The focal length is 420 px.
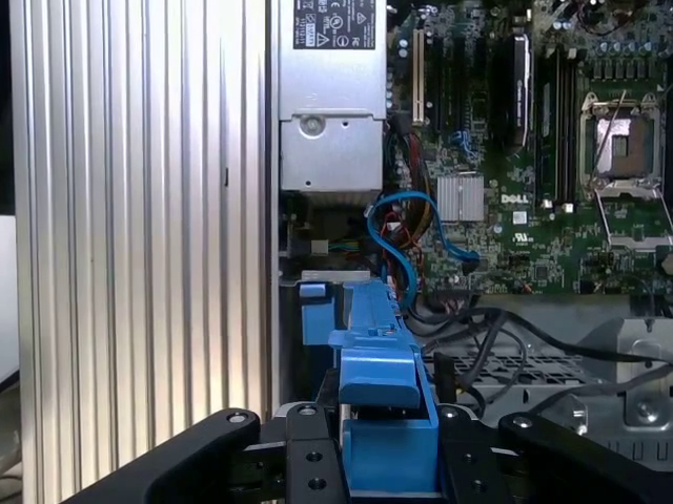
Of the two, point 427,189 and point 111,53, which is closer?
point 427,189

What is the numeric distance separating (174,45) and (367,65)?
0.259 meters

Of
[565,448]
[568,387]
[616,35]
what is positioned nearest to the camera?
[565,448]

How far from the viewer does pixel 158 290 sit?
1.357 ft

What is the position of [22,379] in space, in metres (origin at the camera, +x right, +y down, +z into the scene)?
(-0.318, 0.124, 0.417)

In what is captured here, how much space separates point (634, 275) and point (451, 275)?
0.585 ft

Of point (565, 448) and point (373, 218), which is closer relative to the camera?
point (565, 448)

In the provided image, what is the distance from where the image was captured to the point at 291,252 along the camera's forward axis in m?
0.281

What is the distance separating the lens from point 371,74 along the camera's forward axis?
0.250 metres

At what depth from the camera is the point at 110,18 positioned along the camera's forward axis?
408 millimetres

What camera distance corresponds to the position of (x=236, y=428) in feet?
0.343

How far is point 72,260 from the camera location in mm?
415

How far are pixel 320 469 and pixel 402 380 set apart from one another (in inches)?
1.31

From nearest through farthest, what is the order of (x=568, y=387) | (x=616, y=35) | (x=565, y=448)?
(x=565, y=448), (x=568, y=387), (x=616, y=35)

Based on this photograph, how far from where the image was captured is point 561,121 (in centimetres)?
37.9

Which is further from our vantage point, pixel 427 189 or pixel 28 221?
pixel 28 221

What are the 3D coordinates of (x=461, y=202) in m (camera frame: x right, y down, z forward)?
(0.118, -0.052, 0.392)

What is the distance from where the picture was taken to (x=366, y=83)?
250 millimetres

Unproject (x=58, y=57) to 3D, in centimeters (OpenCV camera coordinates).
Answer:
(-27.6, -19.9, 40.9)

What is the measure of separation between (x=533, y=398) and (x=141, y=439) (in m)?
0.371

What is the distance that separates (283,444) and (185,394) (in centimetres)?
35.2

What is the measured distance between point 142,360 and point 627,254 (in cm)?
48.8

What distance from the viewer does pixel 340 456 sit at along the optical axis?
94 mm
